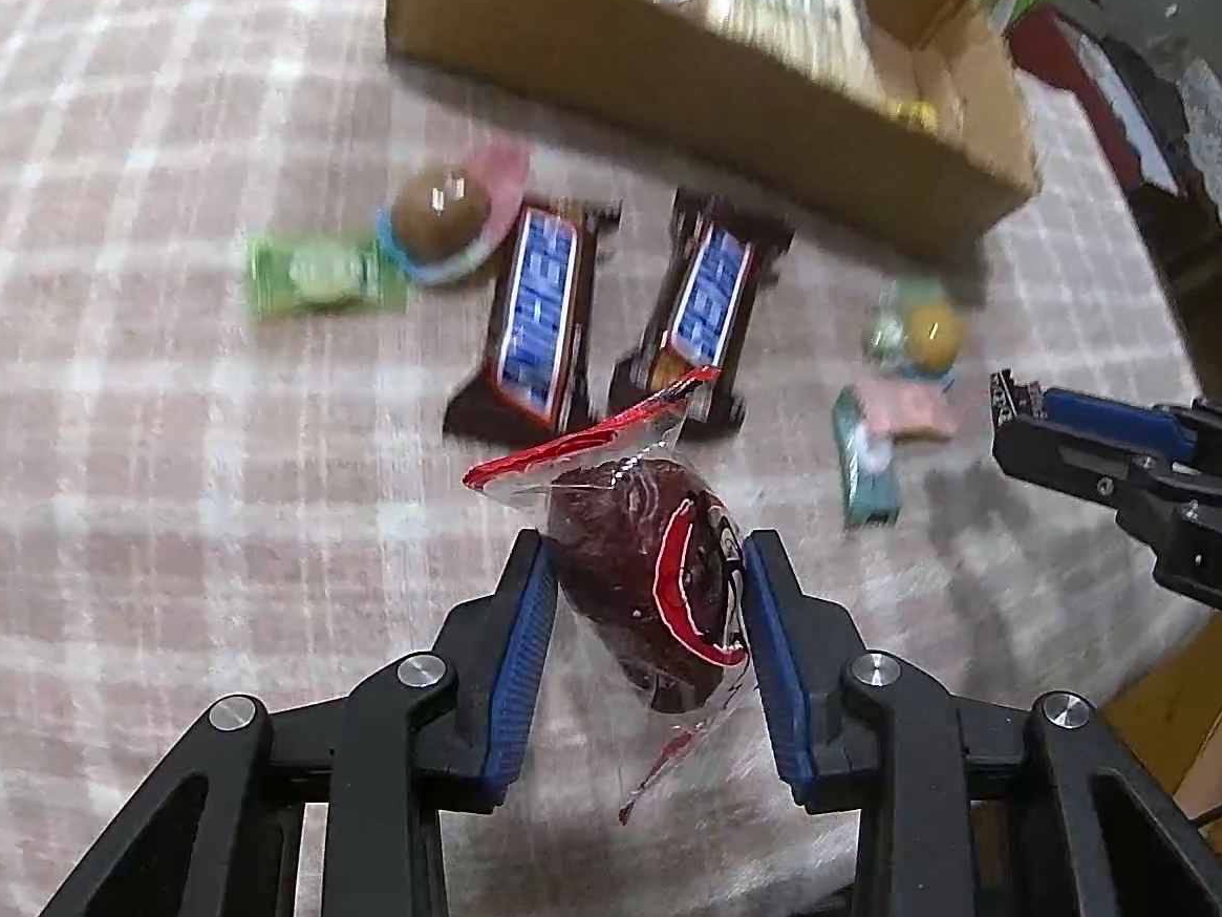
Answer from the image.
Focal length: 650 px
Query: If a divider is placed between the dark round snack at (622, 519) and the green packet at (320, 269), on which side of it in the image does the dark round snack end up, right or left?
A: left
B: right
Result: B
Query: Starting above the dark round snack, does the gripper need to move left in the image to reach the green packet at (320, 269)?
A: no
B: yes
Result: B
